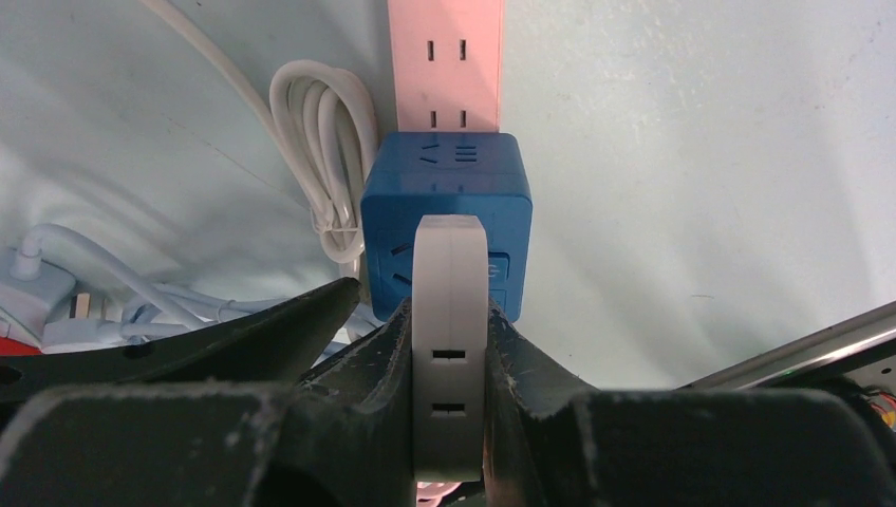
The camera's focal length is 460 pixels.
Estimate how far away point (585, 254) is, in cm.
27.2
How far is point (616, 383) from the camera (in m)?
0.339
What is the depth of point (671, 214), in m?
0.256
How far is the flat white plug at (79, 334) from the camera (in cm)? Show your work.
Real size ≈ 4.2 cm
Endpoints: (44, 337), (118, 332)
Size in the image = sqrt((118 - 44)^2 + (337 - 332)^2) = 74 px
Depth = focal length * real size / size in the image = 460 * 4.2 / 74 = 26.1 cm
